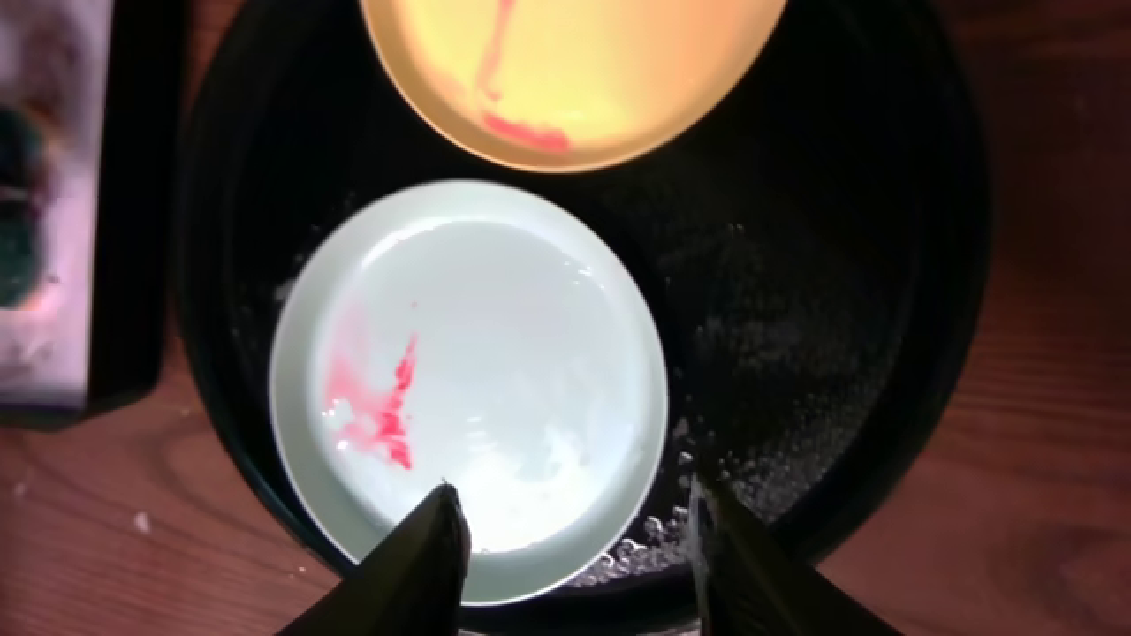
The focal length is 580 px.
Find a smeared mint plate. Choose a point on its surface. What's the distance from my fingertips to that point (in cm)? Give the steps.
Where the fingertips would meet: at (559, 526), depth: about 9.5 cm
Smeared mint plate: at (470, 370), depth: about 26.4 cm
Ahead = object depth - fingertip depth = 26.4 - 9.5 = 16.9 cm
Right of the fingertips: about -4.1 cm
Down from the fingertips: about -1.0 cm
Total distance = sqrt(ahead^2 + right^2 + down^2) = sqrt(16.9^2 + (-4.1)^2 + (-1.0)^2) = 17.4 cm
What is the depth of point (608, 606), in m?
0.249
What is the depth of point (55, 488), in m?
0.335
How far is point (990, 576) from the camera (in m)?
0.222
